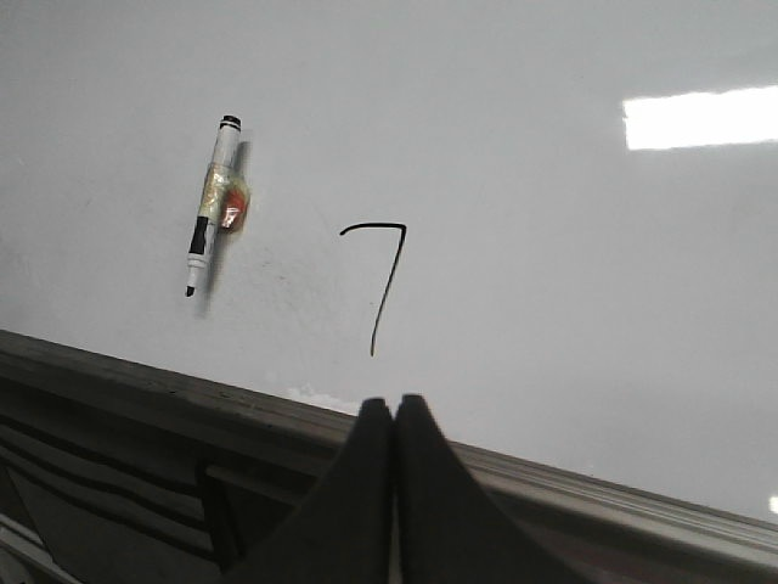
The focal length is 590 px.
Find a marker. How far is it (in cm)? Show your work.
Position in the image: (209, 215)
Endpoints: (190, 295), (231, 117)
Apparent size = sqrt((231 - 190)^2 + (295 - 117)^2) = 183 px
Physical size ≈ 13.4 cm
Depth = focal length * physical size / apparent size = 590 * 13.4 / 183 = 43.2 cm
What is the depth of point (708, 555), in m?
0.254
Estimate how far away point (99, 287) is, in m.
0.500
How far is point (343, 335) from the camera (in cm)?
37.2
